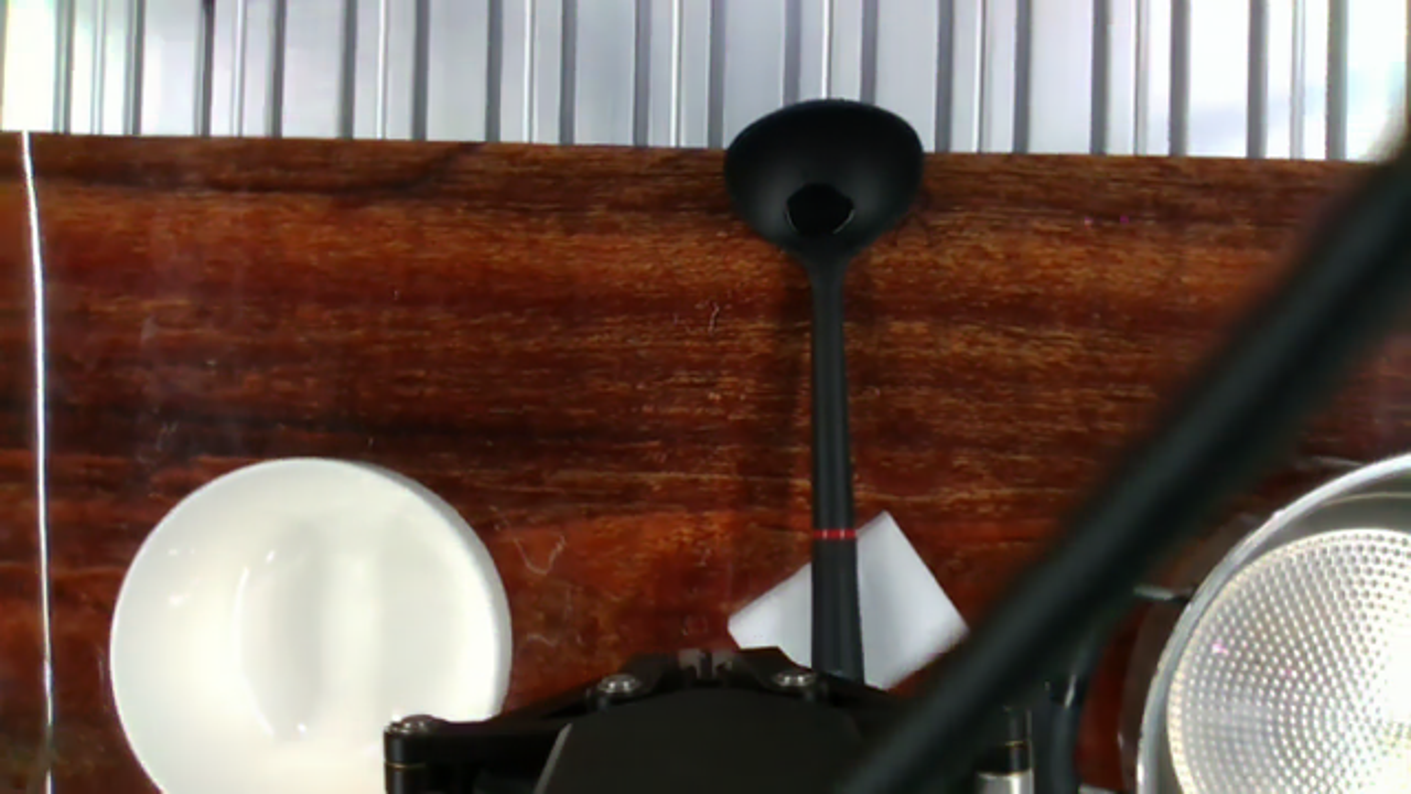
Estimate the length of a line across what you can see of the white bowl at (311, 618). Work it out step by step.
True size ≈ 18.3 cm
Edges: (113, 626), (508, 626)
Size in pixels = 508 - 113 = 395 px
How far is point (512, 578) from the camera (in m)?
0.54
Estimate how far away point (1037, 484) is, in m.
0.52
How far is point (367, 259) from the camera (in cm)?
54.3
